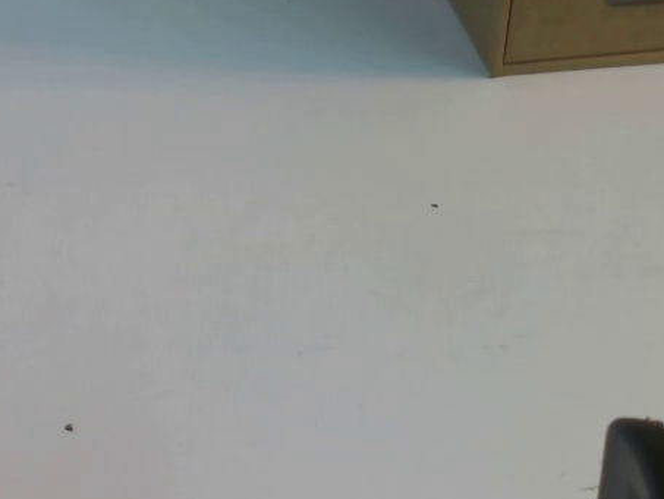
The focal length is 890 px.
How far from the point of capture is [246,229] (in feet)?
1.082

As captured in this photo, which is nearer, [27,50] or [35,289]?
[35,289]

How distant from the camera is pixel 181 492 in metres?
0.245

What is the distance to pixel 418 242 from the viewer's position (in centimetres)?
32.2

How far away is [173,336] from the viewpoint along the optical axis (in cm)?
28.9

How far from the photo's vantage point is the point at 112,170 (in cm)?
35.9

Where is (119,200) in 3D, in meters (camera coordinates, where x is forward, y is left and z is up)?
(0.344, 0.081, 0.019)

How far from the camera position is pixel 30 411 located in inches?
10.51

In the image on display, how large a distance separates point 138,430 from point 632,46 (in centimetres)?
27.5

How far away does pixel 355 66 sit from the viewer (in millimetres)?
419

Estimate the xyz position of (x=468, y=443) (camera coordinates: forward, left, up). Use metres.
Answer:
(0.255, -0.039, -0.056)

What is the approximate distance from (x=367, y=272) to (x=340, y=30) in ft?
0.587

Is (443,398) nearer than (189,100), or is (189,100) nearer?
(443,398)

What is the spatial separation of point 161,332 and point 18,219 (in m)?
0.086

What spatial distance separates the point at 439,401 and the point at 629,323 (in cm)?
7.1

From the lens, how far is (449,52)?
0.428 m

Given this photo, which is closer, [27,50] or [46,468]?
[46,468]

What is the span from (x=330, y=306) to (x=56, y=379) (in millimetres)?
90

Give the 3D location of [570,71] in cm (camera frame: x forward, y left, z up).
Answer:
(40.9, -10.8, 8.0)

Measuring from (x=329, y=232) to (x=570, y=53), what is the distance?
15.1 centimetres

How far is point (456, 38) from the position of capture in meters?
0.437
